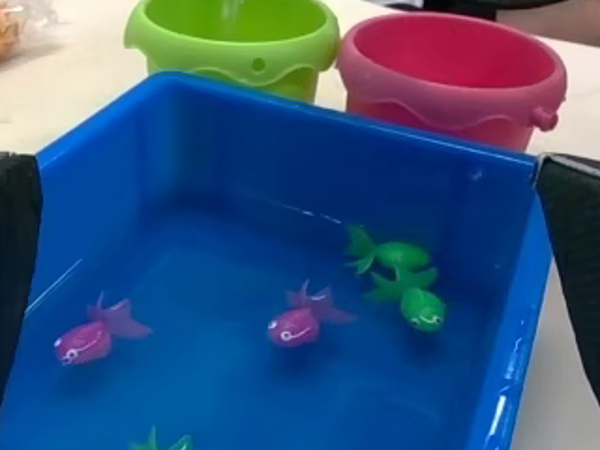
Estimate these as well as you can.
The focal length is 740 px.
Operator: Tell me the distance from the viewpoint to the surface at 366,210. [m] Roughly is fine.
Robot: 0.34 metres.
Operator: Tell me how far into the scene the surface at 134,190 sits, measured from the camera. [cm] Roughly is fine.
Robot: 34 centimetres.
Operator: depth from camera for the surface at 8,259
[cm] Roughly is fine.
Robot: 8 centimetres.
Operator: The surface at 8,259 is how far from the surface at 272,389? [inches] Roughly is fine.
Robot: 8 inches.
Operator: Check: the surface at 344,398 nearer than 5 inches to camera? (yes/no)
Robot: No.
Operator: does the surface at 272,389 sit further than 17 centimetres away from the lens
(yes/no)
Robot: Yes.
